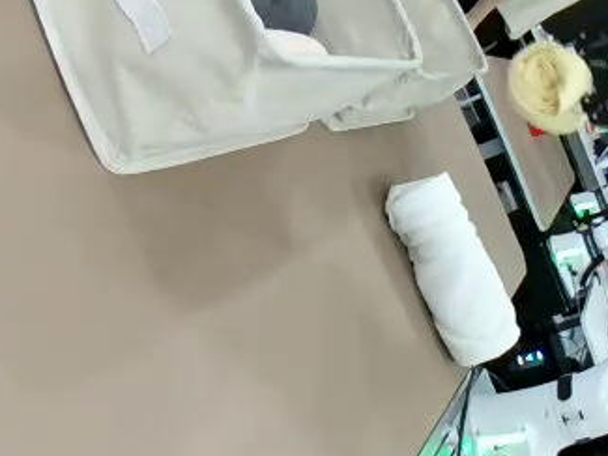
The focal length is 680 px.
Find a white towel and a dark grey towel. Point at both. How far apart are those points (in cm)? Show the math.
White towel: pixel (459, 279), depth ≈ 71.2 cm
Dark grey towel: pixel (285, 2), depth ≈ 52.3 cm
Gap in the image plane ≈ 27.7 cm
Depth gap = 71.2 − 52.3 = 18.9 cm
Total distance = √(gap in the image plane² + depth gap²) = √(27.7² + 18.9²) = 33.5 cm
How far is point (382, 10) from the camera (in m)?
0.565
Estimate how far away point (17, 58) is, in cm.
34.4
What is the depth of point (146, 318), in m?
0.382
